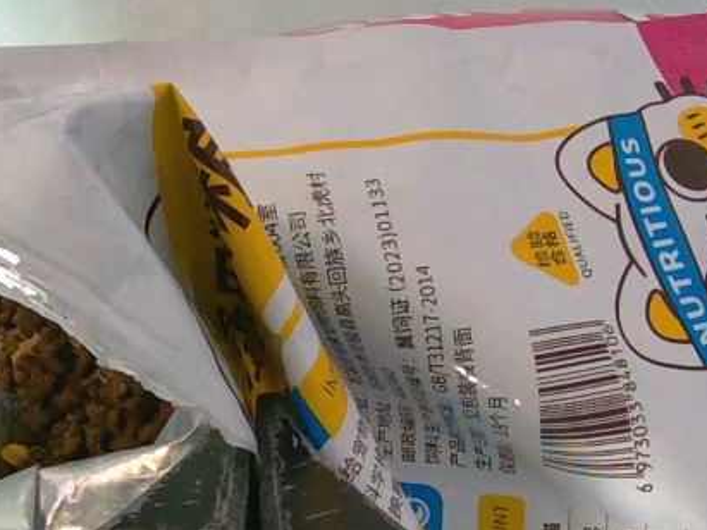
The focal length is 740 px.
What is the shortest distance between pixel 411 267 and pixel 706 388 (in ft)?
0.19

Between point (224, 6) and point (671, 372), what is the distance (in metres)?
0.24

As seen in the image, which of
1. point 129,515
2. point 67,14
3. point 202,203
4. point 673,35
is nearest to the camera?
point 129,515

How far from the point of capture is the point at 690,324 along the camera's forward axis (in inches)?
5.58

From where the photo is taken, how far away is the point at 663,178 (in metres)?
0.14

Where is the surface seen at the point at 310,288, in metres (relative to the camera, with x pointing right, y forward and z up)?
(-0.008, 0.134, -0.004)

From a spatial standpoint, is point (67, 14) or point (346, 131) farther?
point (67, 14)

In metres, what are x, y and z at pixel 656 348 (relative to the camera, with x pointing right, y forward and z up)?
(0.054, 0.140, -0.015)

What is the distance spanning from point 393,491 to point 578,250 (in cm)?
5.6

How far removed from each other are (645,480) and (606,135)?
0.06 meters

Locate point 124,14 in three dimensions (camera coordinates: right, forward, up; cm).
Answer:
(-9.8, 31.4, 10.7)

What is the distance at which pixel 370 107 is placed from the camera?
0.462ft

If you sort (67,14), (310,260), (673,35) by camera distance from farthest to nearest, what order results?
(67,14) → (673,35) → (310,260)

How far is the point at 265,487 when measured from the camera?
3.64 inches

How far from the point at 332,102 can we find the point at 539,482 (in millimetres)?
83

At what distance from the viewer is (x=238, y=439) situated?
0.349ft

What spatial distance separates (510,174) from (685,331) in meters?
0.04

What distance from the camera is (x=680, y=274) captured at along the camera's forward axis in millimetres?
142

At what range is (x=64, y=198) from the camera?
0.09 metres

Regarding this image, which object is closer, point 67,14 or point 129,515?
point 129,515

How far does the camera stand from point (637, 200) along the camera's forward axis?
14.2 centimetres

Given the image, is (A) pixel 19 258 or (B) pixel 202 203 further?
(B) pixel 202 203

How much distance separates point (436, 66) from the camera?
0.15m
